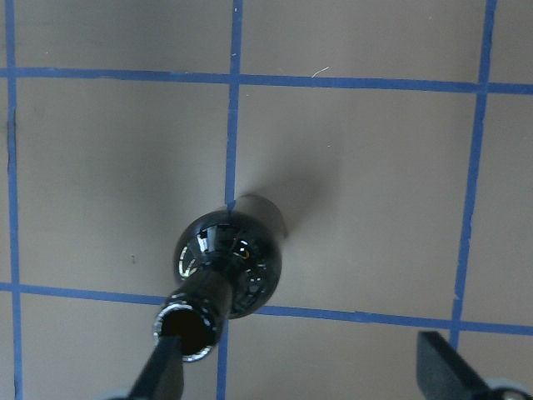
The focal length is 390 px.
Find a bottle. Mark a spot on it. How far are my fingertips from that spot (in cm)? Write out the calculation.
Where the fingertips would meet: pixel (297, 342), depth ≈ 16.0 cm
Bottle: pixel (226, 254), depth ≈ 23.3 cm
Forward = object depth − fingertip depth = 23.3 − 16.0 = 7.3 cm
Right of the fingertips ≈ -3.8 cm
Down from the fingertips ≈ -2.6 cm
Distance = √(forward² + right² + down²) = √(7.3² + (-3.8)² + (-2.6)²) = 8.6 cm
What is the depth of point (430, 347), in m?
0.13
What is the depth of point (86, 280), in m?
0.42
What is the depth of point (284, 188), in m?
0.39
